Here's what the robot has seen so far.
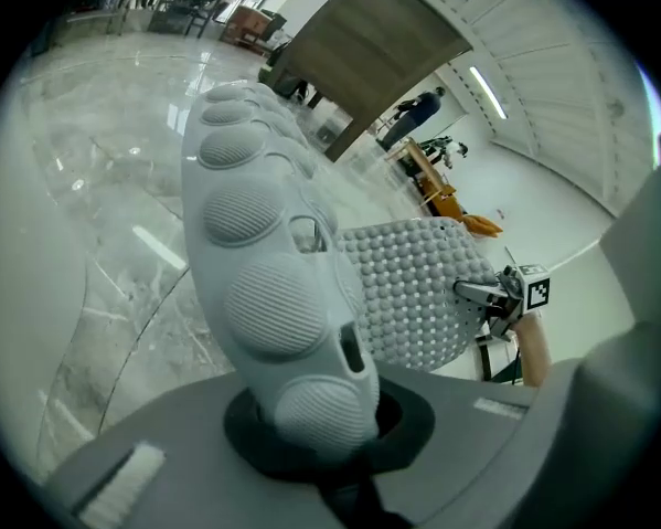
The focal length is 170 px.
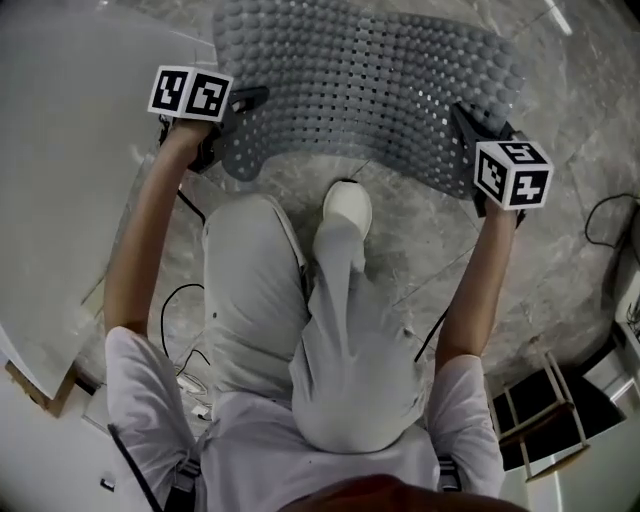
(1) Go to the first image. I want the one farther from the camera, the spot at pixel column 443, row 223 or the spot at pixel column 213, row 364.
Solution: the spot at pixel column 443, row 223
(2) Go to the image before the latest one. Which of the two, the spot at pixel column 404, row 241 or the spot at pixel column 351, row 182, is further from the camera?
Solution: the spot at pixel column 351, row 182
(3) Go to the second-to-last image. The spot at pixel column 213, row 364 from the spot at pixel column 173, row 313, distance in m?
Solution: approximately 0.081 m
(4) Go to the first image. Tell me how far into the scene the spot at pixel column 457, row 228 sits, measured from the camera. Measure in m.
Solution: approximately 0.320 m
